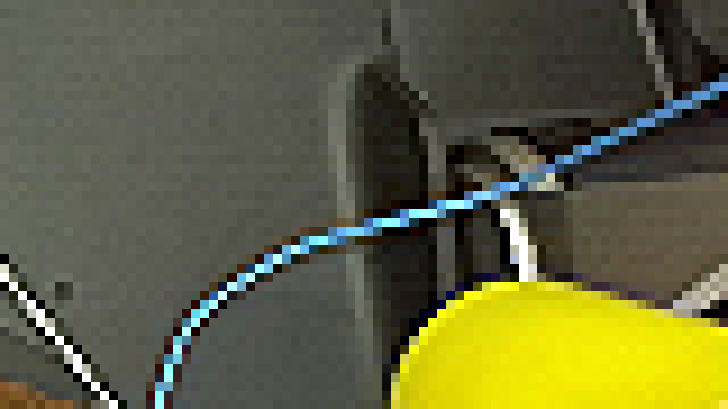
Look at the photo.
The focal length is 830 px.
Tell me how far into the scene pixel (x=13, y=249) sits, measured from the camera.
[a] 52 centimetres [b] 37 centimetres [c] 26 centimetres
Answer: b
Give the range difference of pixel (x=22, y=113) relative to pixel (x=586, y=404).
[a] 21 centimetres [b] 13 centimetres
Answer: a
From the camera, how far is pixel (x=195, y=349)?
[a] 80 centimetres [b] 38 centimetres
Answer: b
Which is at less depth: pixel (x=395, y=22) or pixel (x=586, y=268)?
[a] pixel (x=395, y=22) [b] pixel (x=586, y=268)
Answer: b
